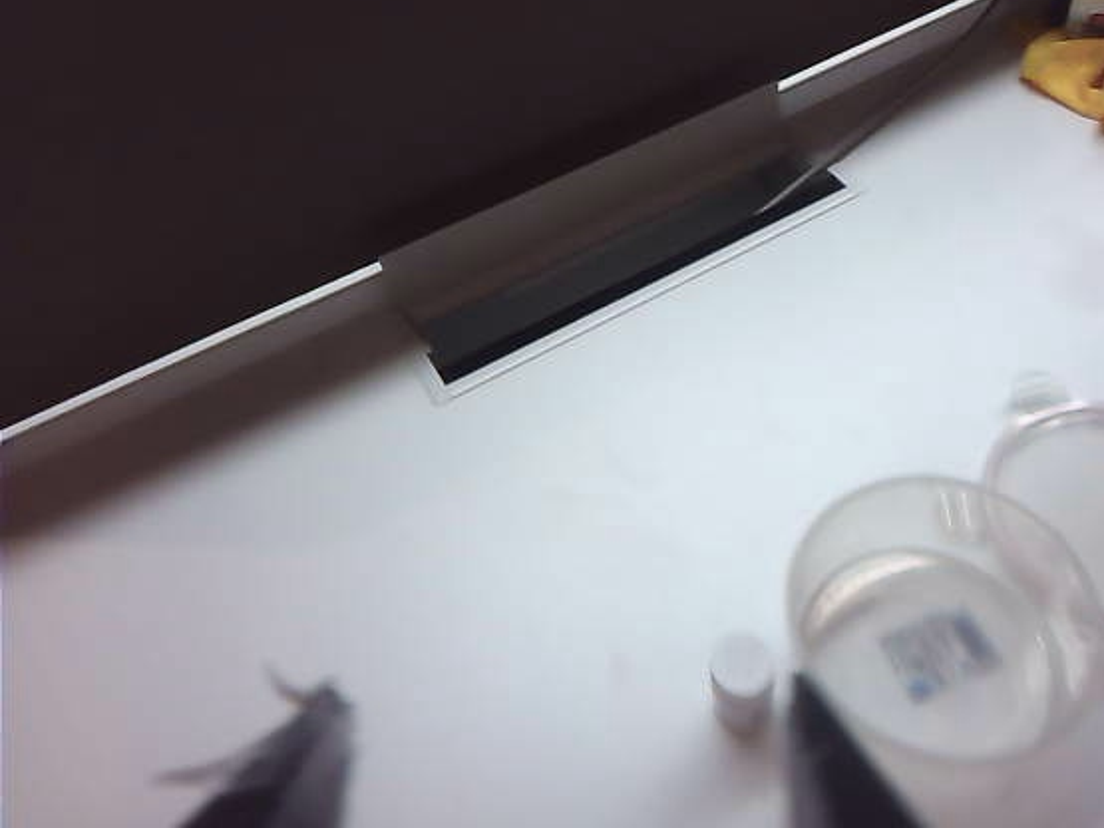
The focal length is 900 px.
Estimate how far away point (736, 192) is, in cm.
77.3
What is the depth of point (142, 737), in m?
0.52
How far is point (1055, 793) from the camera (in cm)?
46.3
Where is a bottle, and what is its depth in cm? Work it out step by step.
Location: (742, 679)
Edge pixels: (709, 686), (774, 686)
Apparent size = 774 − 709 = 65 px
True size ≈ 3.3 cm
Depth = focal length × true size / apparent size = 900 × 3.3 / 65 = 45.7 cm
